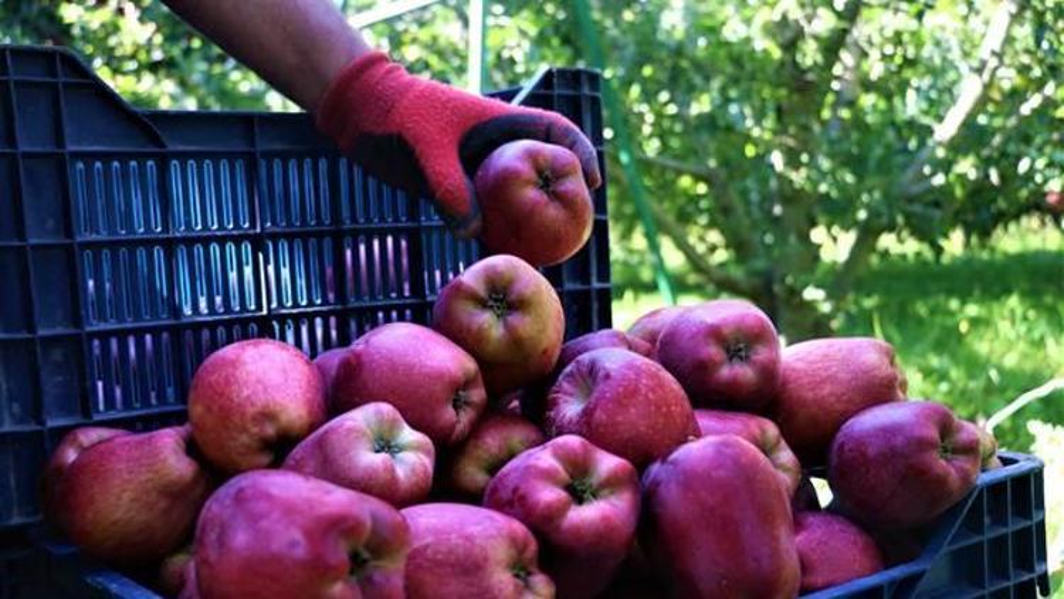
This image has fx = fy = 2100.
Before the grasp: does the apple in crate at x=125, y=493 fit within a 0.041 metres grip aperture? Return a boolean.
False
